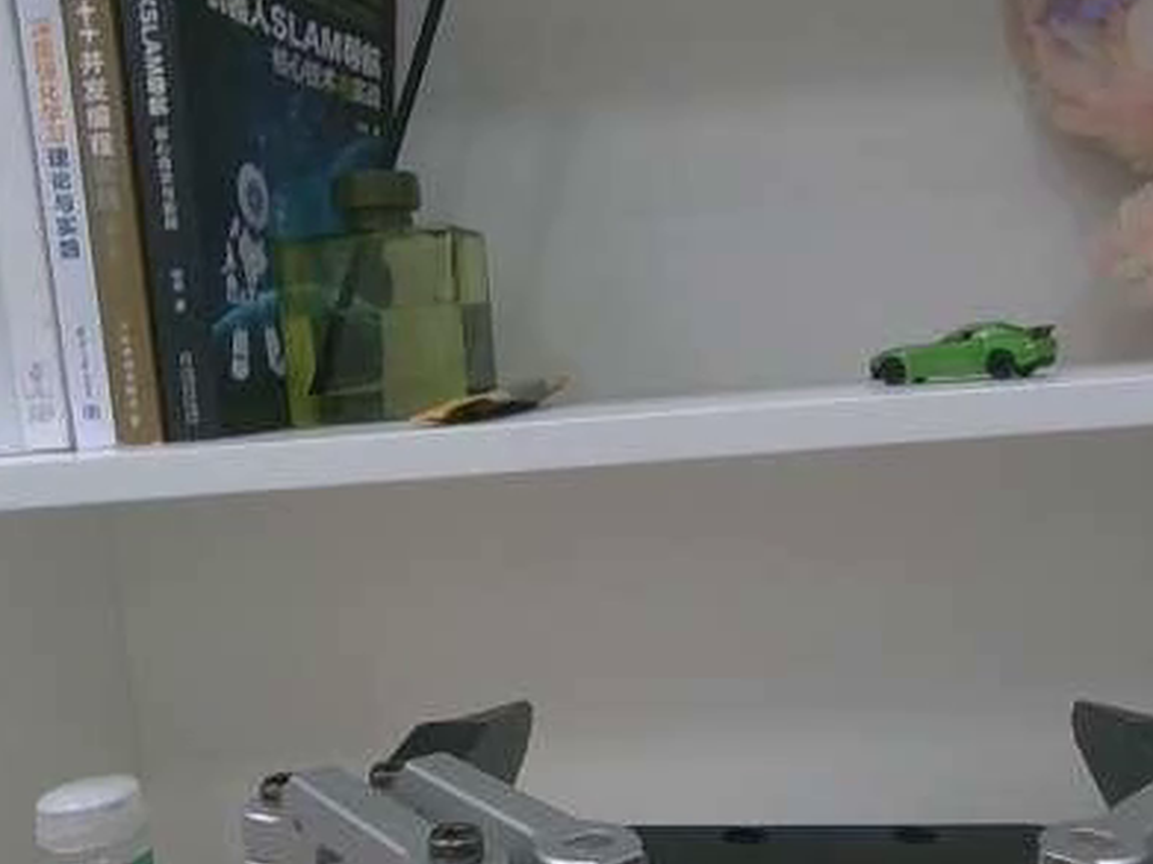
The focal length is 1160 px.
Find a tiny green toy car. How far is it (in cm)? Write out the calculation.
Location: (1007, 352)
Edges: (873, 357), (1055, 347)
Span in pixels = sqrt((1055 - 873)^2 + (357 - 347)^2) = 182 px
Physical span: about 7.8 cm
Depth = focal length * physical span / span in pixels = 1160 * 7.8 / 182 = 49.7 cm
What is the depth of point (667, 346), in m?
0.668
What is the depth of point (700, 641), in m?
0.684
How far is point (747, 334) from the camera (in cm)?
66.7
